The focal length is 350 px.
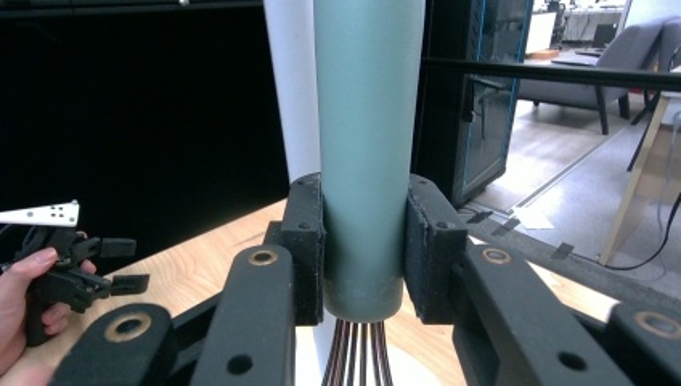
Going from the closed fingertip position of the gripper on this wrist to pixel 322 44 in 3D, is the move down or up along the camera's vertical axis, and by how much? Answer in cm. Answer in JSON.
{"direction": "up", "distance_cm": 3.9}

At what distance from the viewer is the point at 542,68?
94.0cm

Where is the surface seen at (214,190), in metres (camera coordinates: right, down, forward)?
(-0.451, -0.007, 1.257)

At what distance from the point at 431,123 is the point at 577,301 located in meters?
1.206

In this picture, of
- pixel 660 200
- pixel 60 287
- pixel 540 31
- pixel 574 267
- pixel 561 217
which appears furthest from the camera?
pixel 540 31

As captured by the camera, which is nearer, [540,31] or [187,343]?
[187,343]

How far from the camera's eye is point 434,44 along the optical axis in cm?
137.7

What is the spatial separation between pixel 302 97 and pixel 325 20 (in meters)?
0.076

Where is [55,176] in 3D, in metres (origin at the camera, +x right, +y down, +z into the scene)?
(-0.776, -0.045, 0.946)

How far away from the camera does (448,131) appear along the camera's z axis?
1515 millimetres

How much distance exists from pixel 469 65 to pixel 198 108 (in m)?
0.878

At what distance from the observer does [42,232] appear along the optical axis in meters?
0.369

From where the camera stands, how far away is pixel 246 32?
113.8 cm

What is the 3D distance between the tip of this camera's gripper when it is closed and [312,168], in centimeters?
5.8

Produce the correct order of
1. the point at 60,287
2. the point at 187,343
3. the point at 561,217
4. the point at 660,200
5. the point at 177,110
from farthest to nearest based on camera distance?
the point at 561,217, the point at 660,200, the point at 177,110, the point at 60,287, the point at 187,343

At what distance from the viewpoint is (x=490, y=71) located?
105.1cm

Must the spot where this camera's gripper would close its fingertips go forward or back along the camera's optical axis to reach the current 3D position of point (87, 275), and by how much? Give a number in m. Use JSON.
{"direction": "forward", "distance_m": 0.275}

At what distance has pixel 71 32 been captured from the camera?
33.96 inches

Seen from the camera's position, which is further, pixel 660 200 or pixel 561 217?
pixel 561 217

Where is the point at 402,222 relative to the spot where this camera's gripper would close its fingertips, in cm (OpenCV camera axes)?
(0.7, 0.1, -2.2)

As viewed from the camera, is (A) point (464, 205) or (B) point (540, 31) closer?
(A) point (464, 205)

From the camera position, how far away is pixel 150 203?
1.130 meters

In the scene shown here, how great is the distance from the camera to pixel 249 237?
0.579 meters

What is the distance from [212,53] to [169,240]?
0.646m

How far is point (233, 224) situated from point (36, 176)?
2.263 feet

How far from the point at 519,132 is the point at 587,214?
1.262m

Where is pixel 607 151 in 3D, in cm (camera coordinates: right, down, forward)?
(181.3, -27.4, 233.9)
